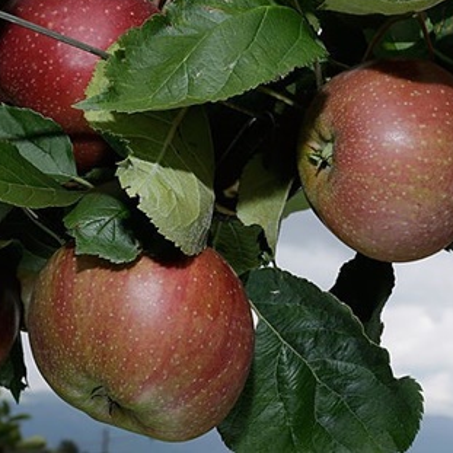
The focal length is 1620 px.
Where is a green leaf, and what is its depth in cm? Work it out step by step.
Location: (204, 51)
Endpoints: (79, 104), (306, 22)
Apparent span = √((306 - 79)² + (104 - 22)²) = 241 px
Physical span ≈ 8.1 cm
Distance from the camera = focal length · physical span / apparent span = 1620 · 8.1 / 241 = 54.4 cm
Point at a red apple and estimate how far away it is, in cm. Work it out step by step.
Location: (144, 340)
Endpoints: (28, 310), (249, 366)
Apparent span = √((249 - 28)² + (366 - 310)²) = 228 px
Physical span ≈ 8.2 cm
Distance from the camera = focal length · physical span / apparent span = 1620 · 8.2 / 228 = 58.3 cm
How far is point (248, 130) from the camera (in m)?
0.641
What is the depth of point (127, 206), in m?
0.582
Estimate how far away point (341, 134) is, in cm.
57.6
